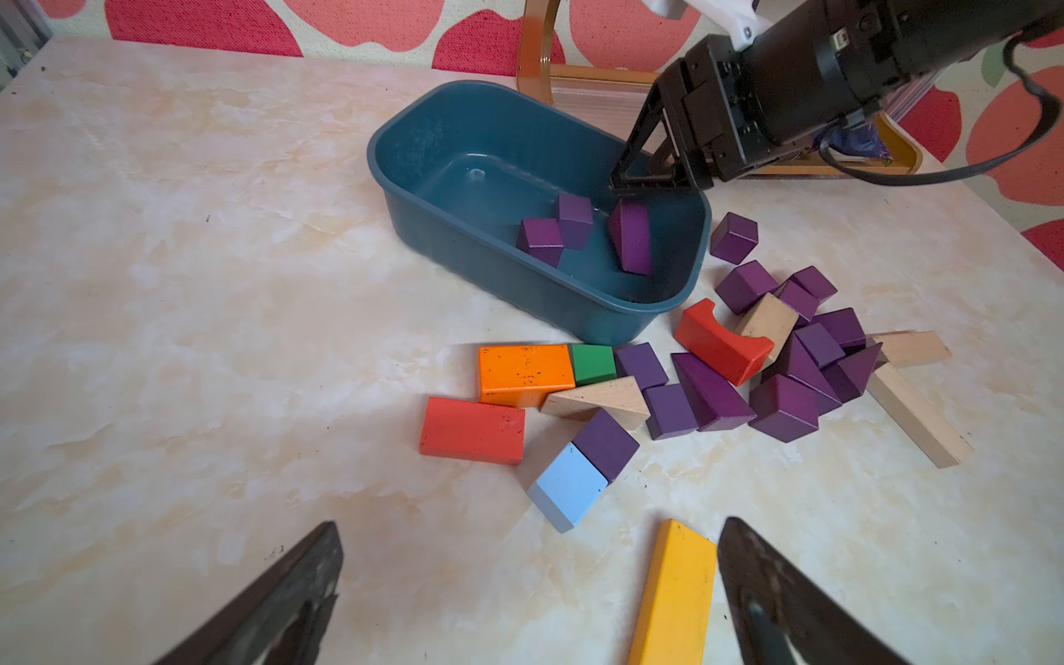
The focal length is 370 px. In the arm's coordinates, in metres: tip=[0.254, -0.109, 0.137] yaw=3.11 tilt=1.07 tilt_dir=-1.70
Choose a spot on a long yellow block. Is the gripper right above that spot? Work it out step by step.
Long yellow block: pixel (678, 597)
Going straight down, the gripper lands at: (484, 567)
Error right in the picture ≈ 0.100 m
Error up in the picture ≈ -0.012 m
Picture right, in the arm's axes = (cos(yaw), sin(yaw)) = (cos(3.11), sin(3.11)) = (-1.000, 0.032)
Picture up, in the arm's axes = (-sin(yaw), cos(yaw)) = (-0.032, -1.000)
Move = error right * picture right + error up * picture up = 0.100 * (-1.000, 0.032) + (-0.012) * (-0.032, -1.000) = (-0.100, 0.015) m
Target = tip + move = (0.254, -0.109) + (-0.100, 0.015) = (0.154, -0.094) m
Length of the move = sqrt((-0.100)^2 + 0.015^2) = 0.101 m
Lined up (within 0.02 m)? 0.101 >= 0.02, so no
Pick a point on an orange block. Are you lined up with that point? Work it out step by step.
Orange block: pixel (522, 372)
Going straight down, the gripper lands at: (484, 567)
Error right in the picture ≈ 0.015 m
Error up in the picture ≈ 0.095 m
Picture right, in the arm's axes = (cos(yaw), sin(yaw)) = (cos(3.11), sin(3.11)) = (-1.000, 0.032)
Picture up, in the arm's axes = (-sin(yaw), cos(yaw)) = (-0.032, -1.000)
Move = error right * picture right + error up * picture up = 0.015 * (-1.000, 0.032) + 0.095 * (-0.032, -1.000) = (-0.018, -0.095) m
Target = tip + move = (0.254, -0.109) + (-0.018, -0.095) = (0.236, -0.204) m
Length of the move = sqrt((-0.018)^2 + (-0.095)^2) = 0.097 m
Lined up (within 0.02 m)? 0.097 >= 0.02, so no
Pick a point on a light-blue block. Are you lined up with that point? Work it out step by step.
Light-blue block: pixel (567, 488)
Going straight down, the gripper lands at: (484, 567)
Error right in the picture ≈ 0.039 m
Error up in the picture ≈ 0.032 m
Picture right, in the arm's axes = (cos(yaw), sin(yaw)) = (cos(3.11), sin(3.11)) = (-1.000, 0.032)
Picture up, in the arm's axes = (-sin(yaw), cos(yaw)) = (-0.032, -1.000)
Move = error right * picture right + error up * picture up = 0.039 * (-1.000, 0.032) + 0.032 * (-0.032, -1.000) = (-0.040, -0.031) m
Target = tip + move = (0.254, -0.109) + (-0.040, -0.031) = (0.214, -0.140) m
Length of the move = sqrt((-0.040)^2 + (-0.031)^2) = 0.051 m
Lined up (within 0.02 m)? 0.051 >= 0.02, so no
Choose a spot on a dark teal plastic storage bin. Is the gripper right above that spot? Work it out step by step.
Dark teal plastic storage bin: pixel (474, 160)
Going straight down, the gripper lands at: (484, 567)
Error right in the picture ≈ -0.030 m
Error up in the picture ≈ 0.317 m
Picture right, in the arm's axes = (cos(yaw), sin(yaw)) = (cos(3.11), sin(3.11)) = (-1.000, 0.032)
Picture up, in the arm's axes = (-sin(yaw), cos(yaw)) = (-0.032, -1.000)
Move = error right * picture right + error up * picture up = -0.030 * (-1.000, 0.032) + 0.317 * (-0.032, -1.000) = (0.020, -0.318) m
Target = tip + move = (0.254, -0.109) + (0.020, -0.318) = (0.274, -0.427) m
Length of the move = sqrt(0.020^2 + (-0.318)^2) = 0.319 m
Lined up (within 0.02 m)? 0.319 >= 0.02, so no
